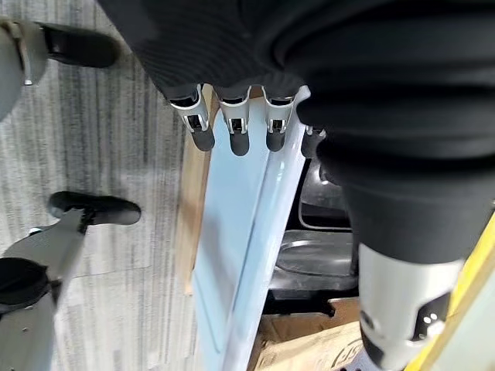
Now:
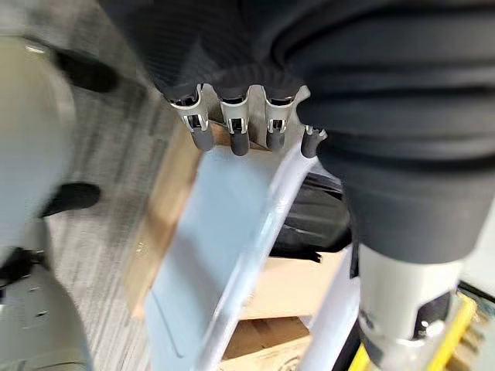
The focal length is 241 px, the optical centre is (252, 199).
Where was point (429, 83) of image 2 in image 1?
on the gripper
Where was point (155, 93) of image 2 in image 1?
hidden
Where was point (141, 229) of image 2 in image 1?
[180, 208]
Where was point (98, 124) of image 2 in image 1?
[110, 104]
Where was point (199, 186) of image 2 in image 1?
[217, 152]
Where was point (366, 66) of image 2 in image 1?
on the gripper
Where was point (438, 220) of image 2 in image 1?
on the gripper
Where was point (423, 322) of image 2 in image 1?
on the gripper
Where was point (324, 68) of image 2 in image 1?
on the gripper
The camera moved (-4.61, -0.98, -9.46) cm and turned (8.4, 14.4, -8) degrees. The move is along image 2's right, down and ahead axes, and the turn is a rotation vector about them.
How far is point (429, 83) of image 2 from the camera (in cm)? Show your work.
In image 1: it moves with the camera, so can't triangulate
Estimated depth ≈ 4.4 cm
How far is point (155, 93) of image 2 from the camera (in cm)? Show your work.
In image 1: hidden, so can't triangulate
Estimated depth ≈ 57.4 cm
